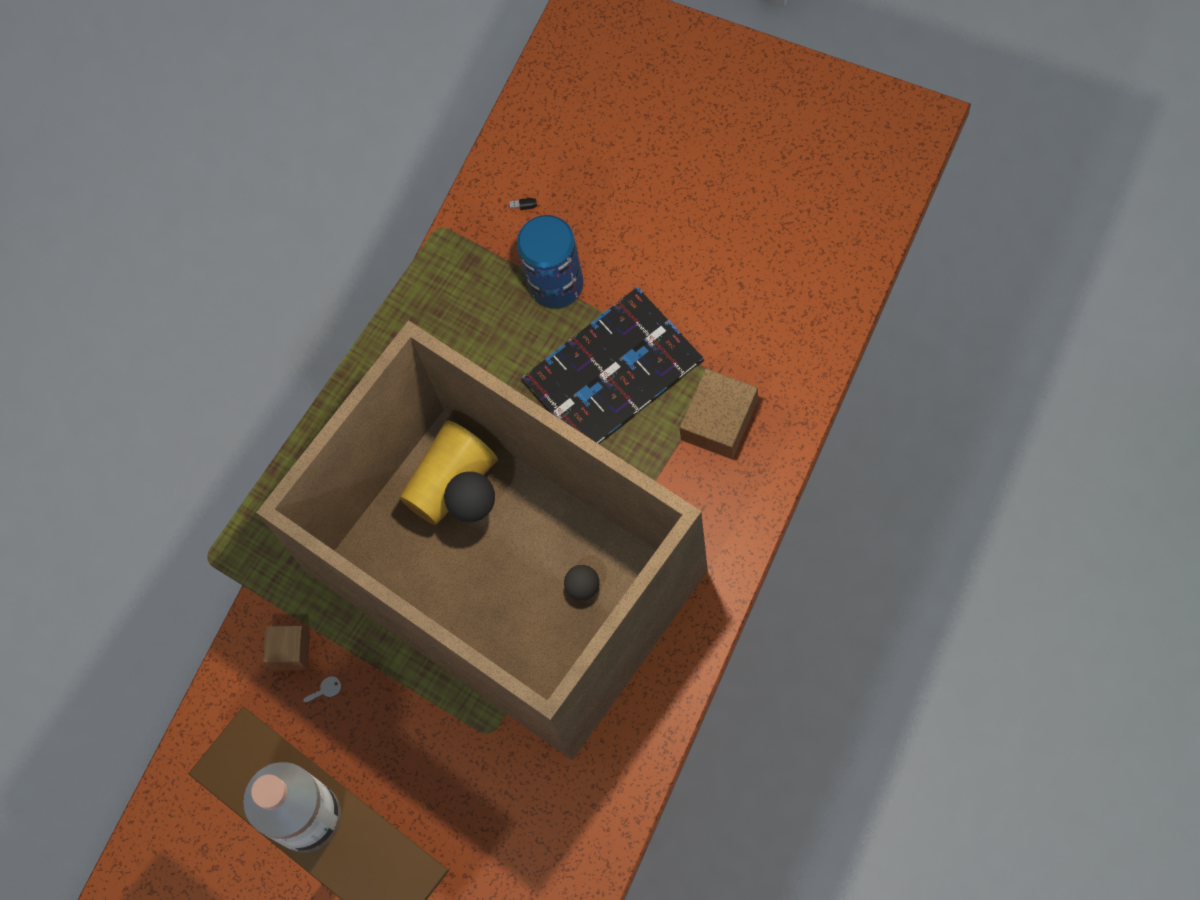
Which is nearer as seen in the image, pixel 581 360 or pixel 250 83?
pixel 581 360

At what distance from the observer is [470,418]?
2.14 metres

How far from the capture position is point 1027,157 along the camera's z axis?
322.0cm

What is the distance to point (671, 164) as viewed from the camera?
7.473ft

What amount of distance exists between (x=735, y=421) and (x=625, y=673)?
31.4 centimetres

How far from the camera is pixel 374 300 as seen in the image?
323.3cm

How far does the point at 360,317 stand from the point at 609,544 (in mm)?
1232

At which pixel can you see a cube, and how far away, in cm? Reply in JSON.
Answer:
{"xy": [286, 648], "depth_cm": 206.9}

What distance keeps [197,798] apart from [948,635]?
133.6 centimetres

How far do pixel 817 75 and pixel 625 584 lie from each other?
688 mm

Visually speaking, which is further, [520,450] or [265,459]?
[265,459]

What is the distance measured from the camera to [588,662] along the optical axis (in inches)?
72.83

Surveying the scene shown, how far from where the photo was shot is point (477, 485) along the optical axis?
80.84 inches

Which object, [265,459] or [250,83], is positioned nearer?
[265,459]

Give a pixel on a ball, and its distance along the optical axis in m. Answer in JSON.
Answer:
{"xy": [581, 582], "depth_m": 2.064}

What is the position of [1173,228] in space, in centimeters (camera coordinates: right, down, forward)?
(96.8, -37.4, 315.2)

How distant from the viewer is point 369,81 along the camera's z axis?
133.15 inches

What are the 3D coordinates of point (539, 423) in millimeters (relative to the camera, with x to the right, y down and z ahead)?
(-63, -28, 1950)

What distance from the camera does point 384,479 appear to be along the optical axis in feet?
7.06
